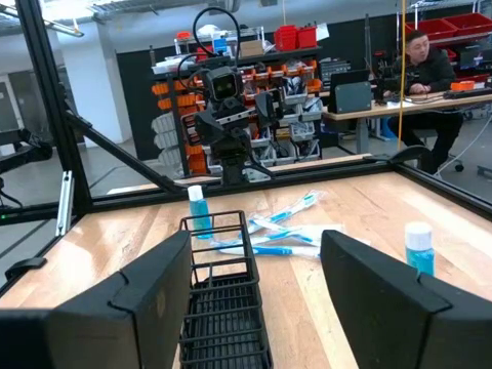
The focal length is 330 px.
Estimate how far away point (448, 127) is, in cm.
270.5
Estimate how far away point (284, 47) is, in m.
2.18
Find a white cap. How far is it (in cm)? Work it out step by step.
Location: (417, 229)
Edge pixels: (417, 221), (419, 250)
Size in pixels = sqrt((419 - 417)^2 + (250 - 221)^2) = 29 px
Real size ≈ 2.7 cm
Depth = focal length * real size / size in pixels = 330 * 2.7 / 29 = 30.7 cm
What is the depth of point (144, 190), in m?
0.81
